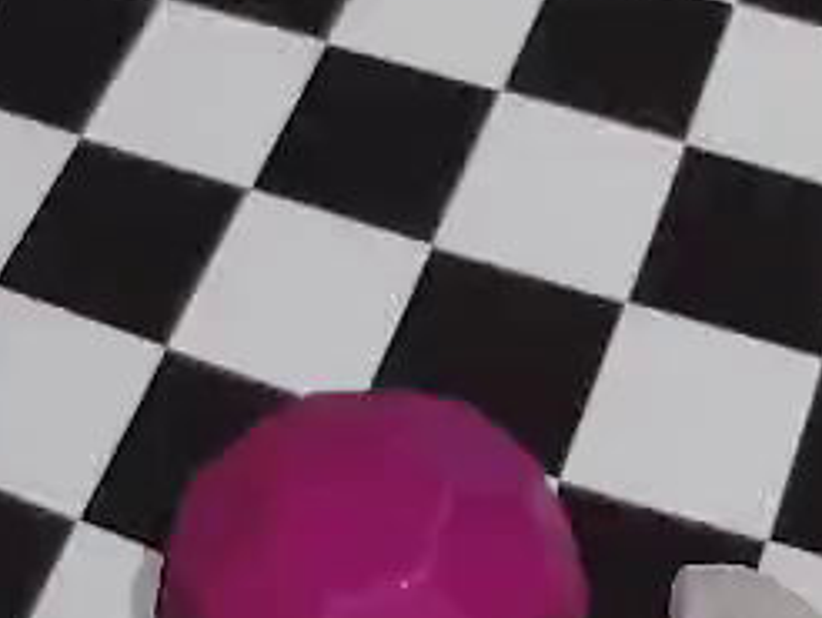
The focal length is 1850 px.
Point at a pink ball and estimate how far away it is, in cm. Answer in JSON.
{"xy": [372, 579], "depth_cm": 13.1}
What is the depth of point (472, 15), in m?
0.198
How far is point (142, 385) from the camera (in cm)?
17.4
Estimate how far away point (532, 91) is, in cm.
19.3
